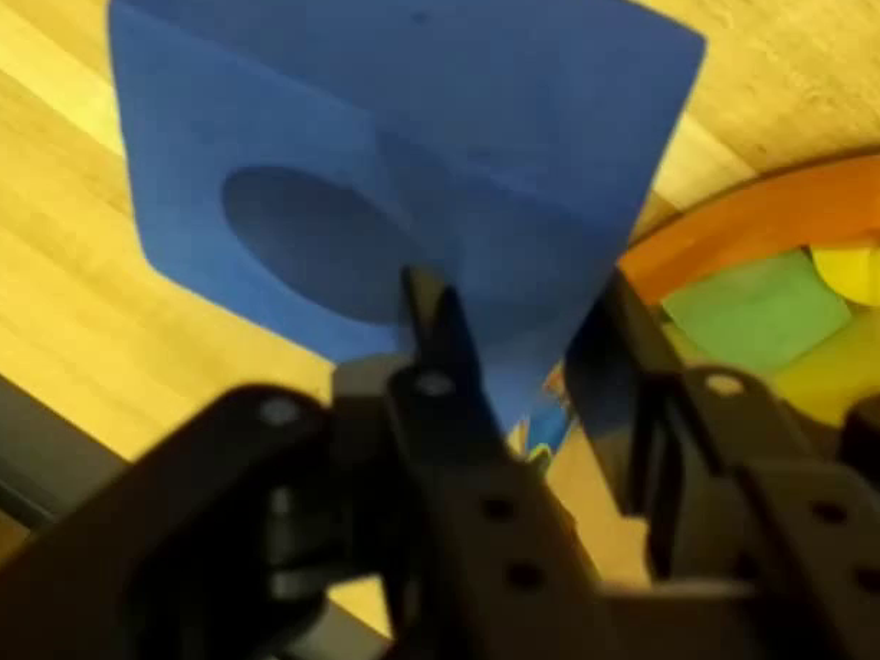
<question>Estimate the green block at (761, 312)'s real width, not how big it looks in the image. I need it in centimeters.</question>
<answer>Looks like 3.6 cm.</answer>
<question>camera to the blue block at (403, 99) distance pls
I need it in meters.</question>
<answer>0.145 m.</answer>
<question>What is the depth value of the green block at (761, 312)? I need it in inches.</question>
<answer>I'd say 11.1 in.</answer>
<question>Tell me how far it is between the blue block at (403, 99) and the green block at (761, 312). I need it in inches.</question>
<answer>About 7.0 in, straight-line.</answer>
